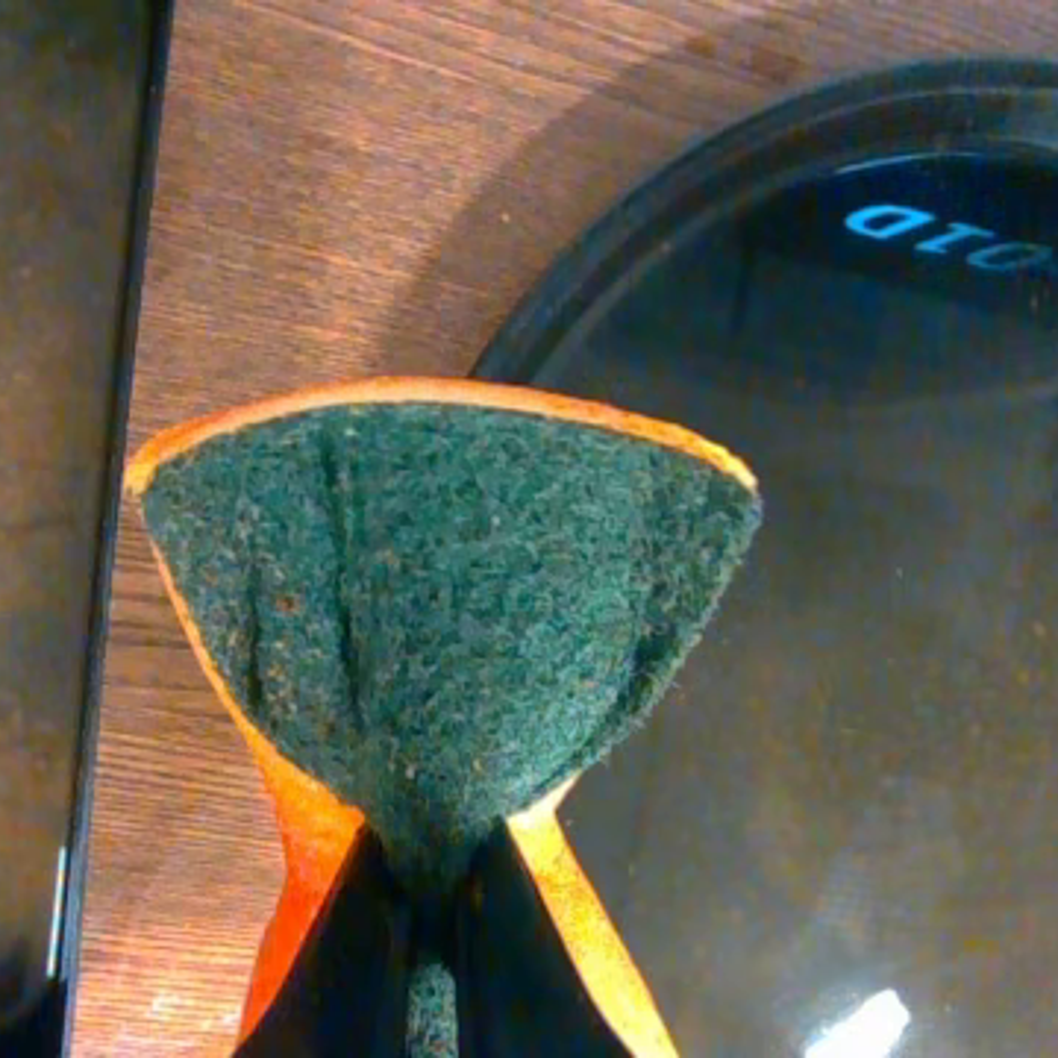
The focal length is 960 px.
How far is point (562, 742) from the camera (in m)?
0.088
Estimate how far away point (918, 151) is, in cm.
25.7
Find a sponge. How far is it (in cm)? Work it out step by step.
Pixel: (451, 548)
Endpoints: (220, 691), (756, 505)
Size in the image = √((756 − 220)² + (691 − 505)²) = 567 px
True size ≈ 5.3 cm
Distance = focal length × true size ÷ size in the image = 960 × 5.3 ÷ 567 = 9.0 cm
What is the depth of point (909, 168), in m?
0.260
